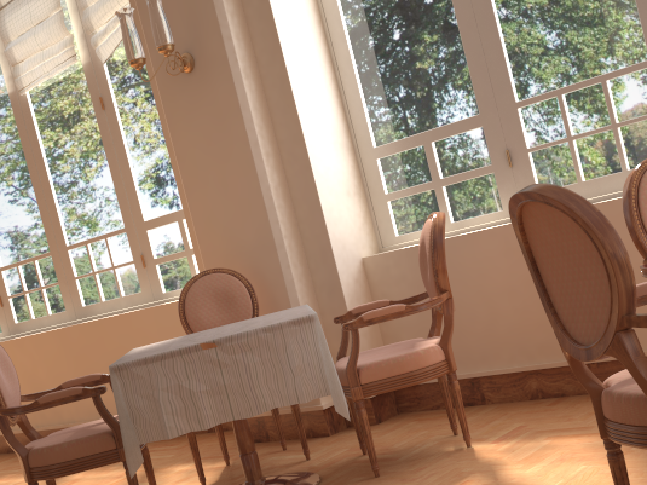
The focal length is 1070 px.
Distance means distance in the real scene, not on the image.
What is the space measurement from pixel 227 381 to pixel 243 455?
498mm

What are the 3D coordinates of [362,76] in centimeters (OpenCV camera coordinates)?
(19, -82, 534)

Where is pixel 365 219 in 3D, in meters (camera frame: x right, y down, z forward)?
(0.21, -0.11, 5.40)

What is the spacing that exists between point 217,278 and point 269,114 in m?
0.85

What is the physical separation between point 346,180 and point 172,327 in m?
1.63

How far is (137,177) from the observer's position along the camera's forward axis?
6.56 meters

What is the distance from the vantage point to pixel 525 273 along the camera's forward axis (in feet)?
15.5

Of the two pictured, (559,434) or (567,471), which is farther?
(559,434)

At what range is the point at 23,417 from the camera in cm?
435

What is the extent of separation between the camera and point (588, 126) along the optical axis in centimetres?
460

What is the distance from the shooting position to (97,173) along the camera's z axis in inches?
268

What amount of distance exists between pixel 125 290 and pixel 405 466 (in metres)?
3.17

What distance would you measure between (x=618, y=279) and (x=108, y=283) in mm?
5129

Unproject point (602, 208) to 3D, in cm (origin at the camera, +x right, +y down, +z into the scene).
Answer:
(116, -14, 445)

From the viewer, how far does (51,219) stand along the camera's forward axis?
7179 millimetres

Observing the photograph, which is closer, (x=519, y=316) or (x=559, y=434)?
(x=559, y=434)

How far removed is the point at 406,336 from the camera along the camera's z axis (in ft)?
17.1

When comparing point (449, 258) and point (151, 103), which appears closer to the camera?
point (449, 258)

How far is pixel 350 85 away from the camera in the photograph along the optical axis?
5.38m

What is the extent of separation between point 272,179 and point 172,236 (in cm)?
141

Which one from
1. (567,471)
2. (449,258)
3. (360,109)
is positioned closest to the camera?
(567,471)

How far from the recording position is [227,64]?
5204mm

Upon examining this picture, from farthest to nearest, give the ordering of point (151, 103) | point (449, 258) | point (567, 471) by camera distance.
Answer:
point (151, 103)
point (449, 258)
point (567, 471)
